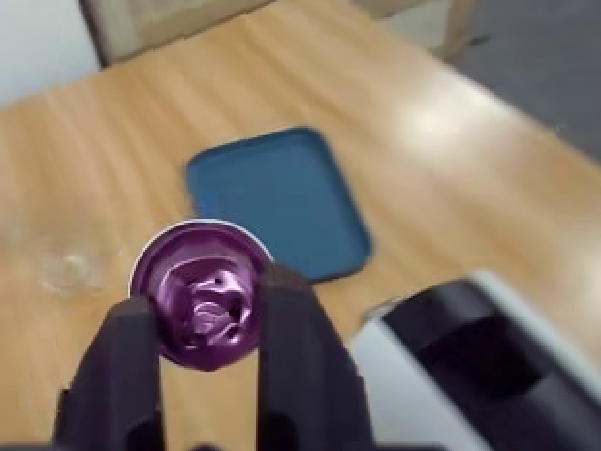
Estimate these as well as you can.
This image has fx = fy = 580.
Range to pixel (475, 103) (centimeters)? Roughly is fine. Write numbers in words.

seventy-five centimetres

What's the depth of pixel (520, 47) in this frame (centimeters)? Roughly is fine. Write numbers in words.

two hundred thirty-six centimetres

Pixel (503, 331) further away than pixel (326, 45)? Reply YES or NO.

NO

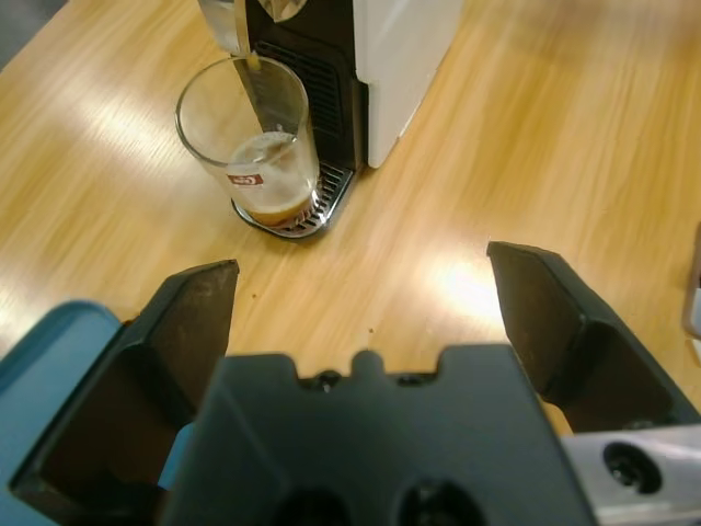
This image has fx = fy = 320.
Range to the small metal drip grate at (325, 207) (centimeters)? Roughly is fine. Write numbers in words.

twenty-five centimetres

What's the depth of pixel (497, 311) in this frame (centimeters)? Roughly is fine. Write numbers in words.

twenty-six centimetres

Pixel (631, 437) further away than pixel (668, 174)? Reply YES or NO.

NO

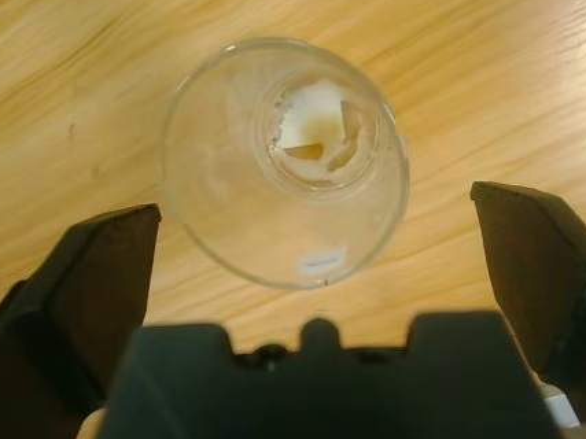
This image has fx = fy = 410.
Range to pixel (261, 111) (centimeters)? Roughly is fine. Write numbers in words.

nineteen centimetres

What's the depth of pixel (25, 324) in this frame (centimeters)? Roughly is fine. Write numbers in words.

seven centimetres

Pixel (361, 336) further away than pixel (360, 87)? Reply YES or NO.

YES

